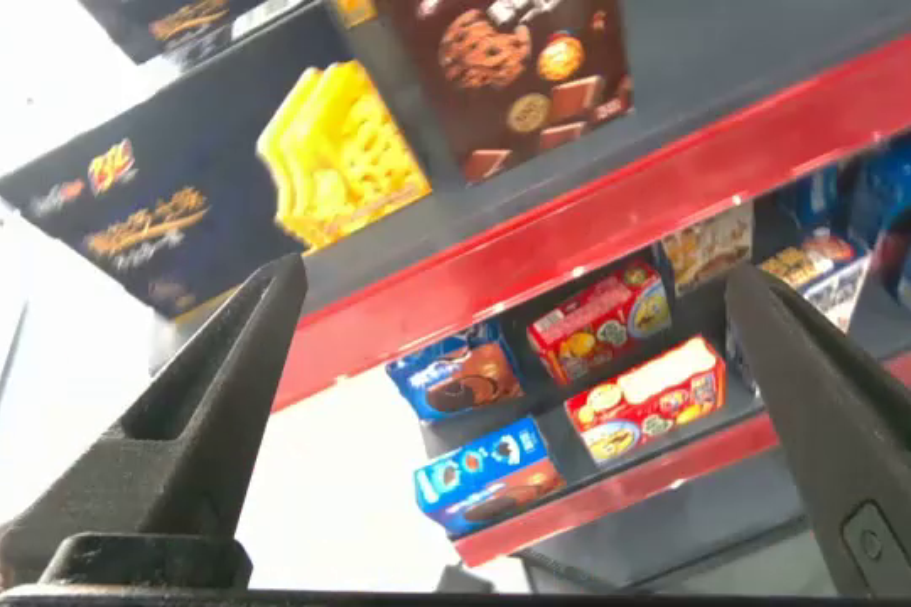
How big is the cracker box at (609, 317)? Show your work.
Physical size ≈ 14.3 cm
Edge pixels: (541, 358), (661, 287)
Apparent size = √((661 − 541)² + (358 − 287)²) = 139 px
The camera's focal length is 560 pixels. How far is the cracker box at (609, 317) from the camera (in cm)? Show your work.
Distance from the camera = focal length × physical size ÷ apparent size = 560 × 14.3 ÷ 139 = 57.6 cm
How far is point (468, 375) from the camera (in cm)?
61.5
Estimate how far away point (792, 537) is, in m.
0.810
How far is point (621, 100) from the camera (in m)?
0.247
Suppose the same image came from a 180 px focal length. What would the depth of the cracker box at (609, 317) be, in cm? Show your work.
Distance from the camera = focal length × physical size ÷ apparent size = 180 × 14.3 ÷ 139 = 18.5 cm
